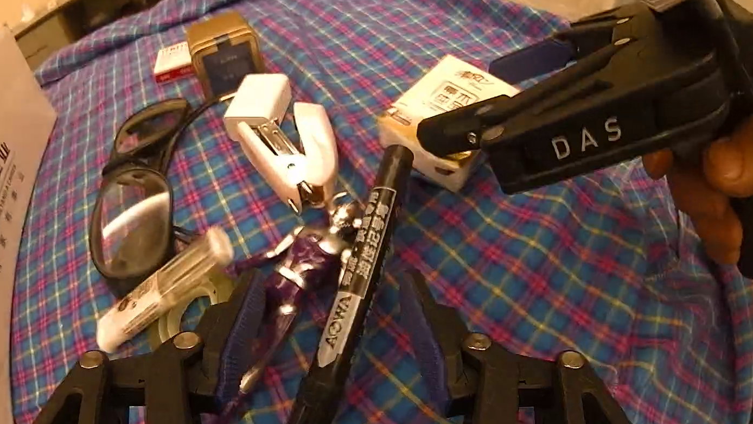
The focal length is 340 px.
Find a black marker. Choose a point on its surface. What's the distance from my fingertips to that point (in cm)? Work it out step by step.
Where the fingertips would meet: at (328, 277), depth ≈ 13.1 cm
Black marker: at (360, 264), depth ≈ 12.3 cm
Forward = object depth - fingertip depth = 12.3 - 13.1 = -0.8 cm
Right of the fingertips ≈ 1.2 cm
Down from the fingertips ≈ -0.7 cm
Total distance = sqrt(forward^2 + right^2 + down^2) = sqrt((-0.8)^2 + 1.2^2 + (-0.7)^2) = 1.6 cm
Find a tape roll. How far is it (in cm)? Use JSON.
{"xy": [181, 312], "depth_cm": 12.8}
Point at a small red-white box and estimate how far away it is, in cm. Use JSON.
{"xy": [171, 63], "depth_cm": 25.3}
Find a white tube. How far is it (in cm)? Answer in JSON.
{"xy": [160, 291], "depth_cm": 12.4}
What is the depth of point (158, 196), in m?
0.15
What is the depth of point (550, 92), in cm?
8.4
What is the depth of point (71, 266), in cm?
15.6
